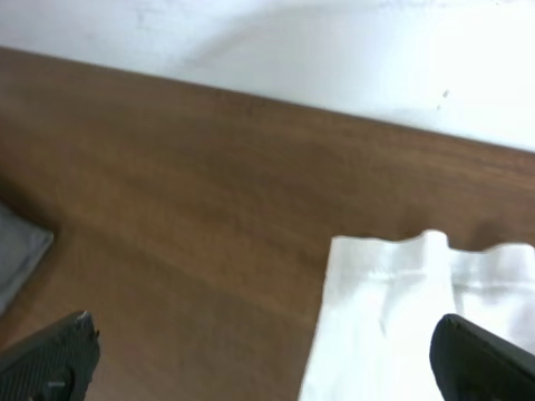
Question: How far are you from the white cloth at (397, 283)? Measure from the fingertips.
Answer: Roughly 0.113 m.

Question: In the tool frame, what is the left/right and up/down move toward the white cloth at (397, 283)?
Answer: 0.068 m to the right, 0.045 m down.

